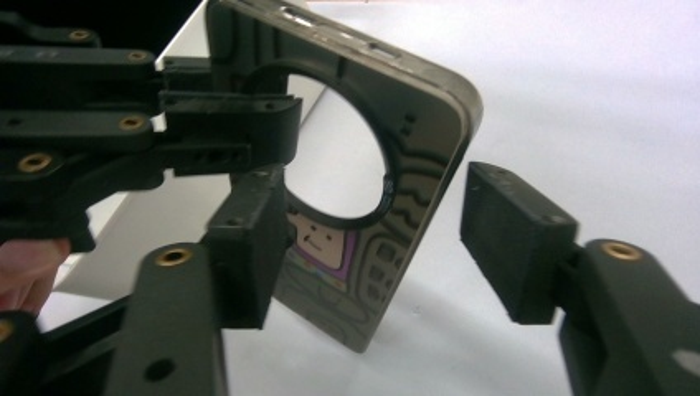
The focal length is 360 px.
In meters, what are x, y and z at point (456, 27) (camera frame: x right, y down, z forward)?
(0.089, -0.141, 0.292)

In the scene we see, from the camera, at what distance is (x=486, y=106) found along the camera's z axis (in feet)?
0.799

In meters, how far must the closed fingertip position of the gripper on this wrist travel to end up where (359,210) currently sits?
0.141

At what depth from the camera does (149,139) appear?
0.091 meters

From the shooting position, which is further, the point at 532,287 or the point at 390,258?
the point at 390,258

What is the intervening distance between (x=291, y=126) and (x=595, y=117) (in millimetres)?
194

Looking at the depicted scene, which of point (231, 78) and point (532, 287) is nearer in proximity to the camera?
point (532, 287)

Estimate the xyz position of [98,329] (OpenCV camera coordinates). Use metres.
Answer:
(-0.045, 0.023, 0.064)

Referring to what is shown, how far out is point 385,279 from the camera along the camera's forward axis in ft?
0.431

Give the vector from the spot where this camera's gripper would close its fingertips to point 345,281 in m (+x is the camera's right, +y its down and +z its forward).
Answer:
(-0.010, 0.025, 0.034)

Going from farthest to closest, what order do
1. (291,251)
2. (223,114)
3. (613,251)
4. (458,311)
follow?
(458,311) → (291,251) → (223,114) → (613,251)

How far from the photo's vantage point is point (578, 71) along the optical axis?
22.3cm

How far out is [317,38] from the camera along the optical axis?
0.313 feet

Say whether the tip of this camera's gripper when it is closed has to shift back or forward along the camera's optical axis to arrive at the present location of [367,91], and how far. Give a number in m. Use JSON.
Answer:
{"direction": "back", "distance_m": 0.018}

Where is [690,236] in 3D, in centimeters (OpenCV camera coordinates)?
(15.4, 1.7, 16.0)

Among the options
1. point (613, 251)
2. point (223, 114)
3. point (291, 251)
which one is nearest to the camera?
point (613, 251)

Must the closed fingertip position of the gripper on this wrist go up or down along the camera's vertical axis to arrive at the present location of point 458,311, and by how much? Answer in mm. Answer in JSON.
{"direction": "down", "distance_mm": 52}

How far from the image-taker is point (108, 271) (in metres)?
0.225

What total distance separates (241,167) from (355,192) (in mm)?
171

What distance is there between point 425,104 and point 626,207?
15.2cm

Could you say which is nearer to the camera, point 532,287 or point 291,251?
point 532,287

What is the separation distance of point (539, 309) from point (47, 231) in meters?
0.116

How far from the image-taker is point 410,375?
18.9cm

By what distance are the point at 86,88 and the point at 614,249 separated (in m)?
0.150

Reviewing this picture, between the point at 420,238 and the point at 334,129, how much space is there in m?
0.208

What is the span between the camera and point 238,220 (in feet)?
0.246

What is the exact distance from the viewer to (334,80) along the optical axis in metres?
0.098
